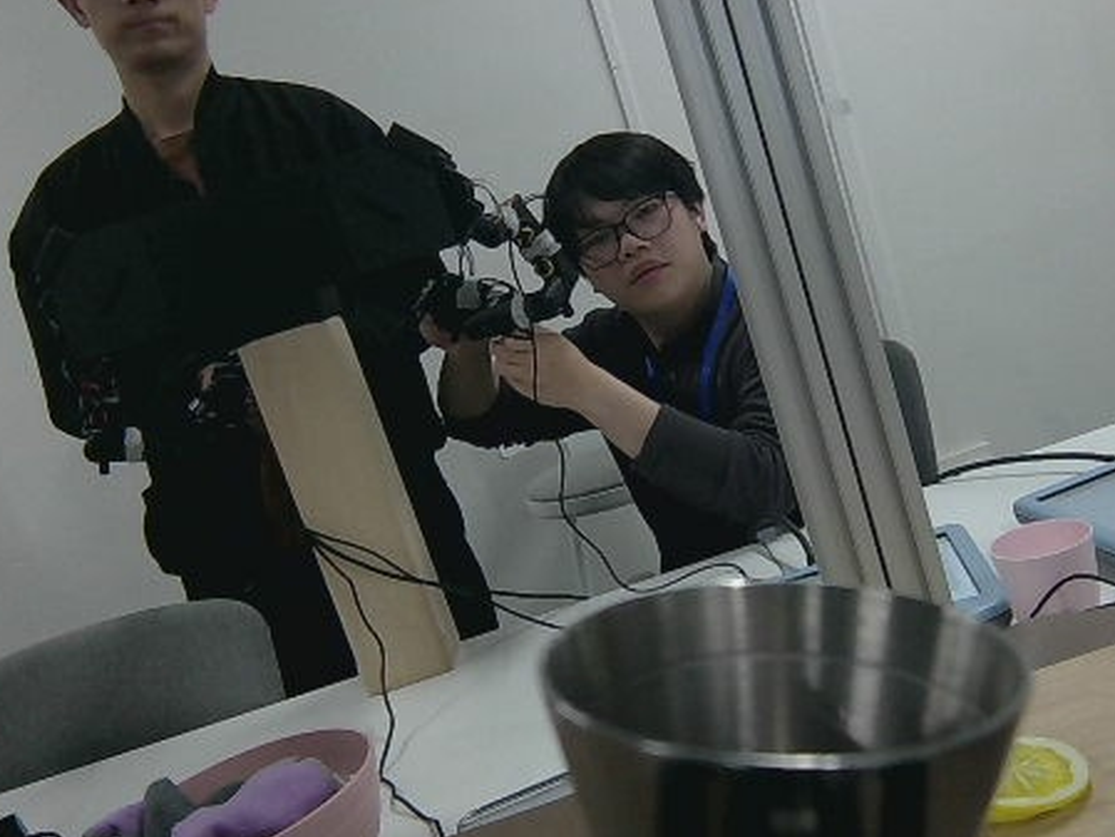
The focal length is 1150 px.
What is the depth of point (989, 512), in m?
1.200
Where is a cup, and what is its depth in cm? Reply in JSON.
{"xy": [808, 736], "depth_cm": 13.6}
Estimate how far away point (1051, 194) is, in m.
2.582
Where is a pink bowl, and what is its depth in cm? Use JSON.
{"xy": [343, 825], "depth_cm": 76.3}
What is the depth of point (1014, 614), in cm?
87.0
